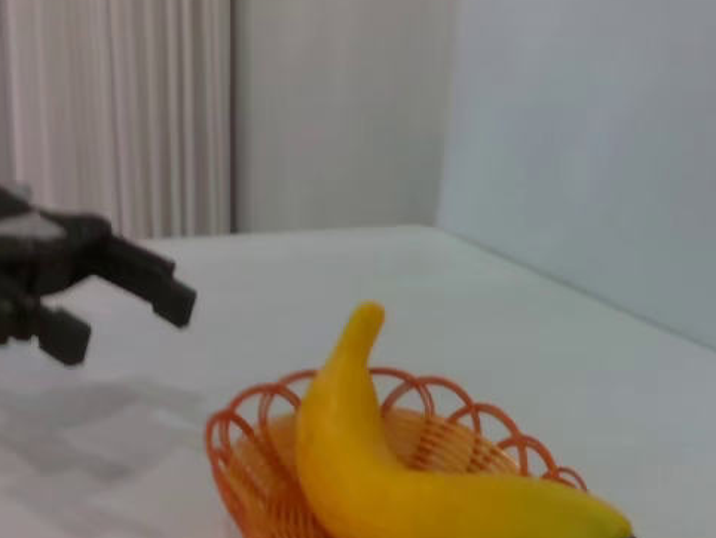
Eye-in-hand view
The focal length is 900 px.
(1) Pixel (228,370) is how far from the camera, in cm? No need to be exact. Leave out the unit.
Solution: 57
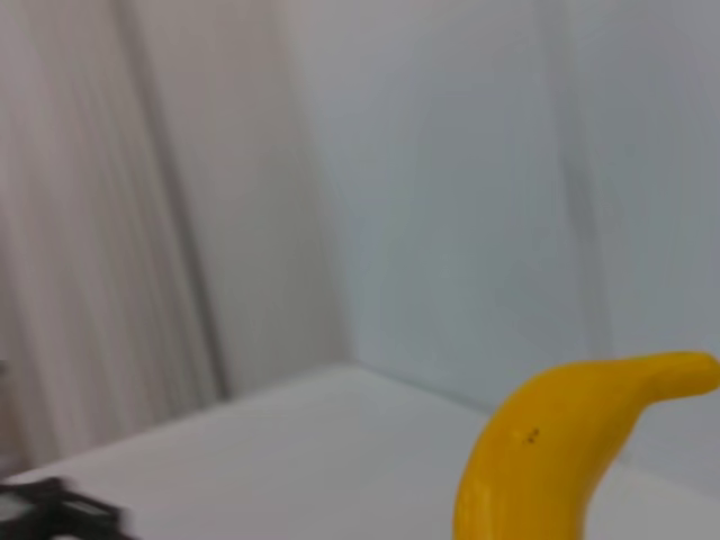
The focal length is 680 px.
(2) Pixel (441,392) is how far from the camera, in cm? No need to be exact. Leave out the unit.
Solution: 76
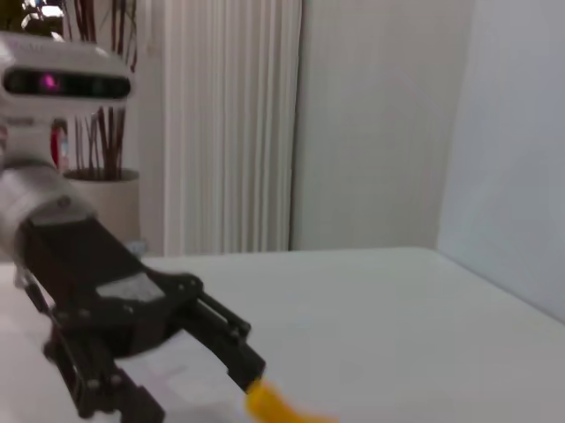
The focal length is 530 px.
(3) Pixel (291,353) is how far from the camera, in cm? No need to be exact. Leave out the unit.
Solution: 47
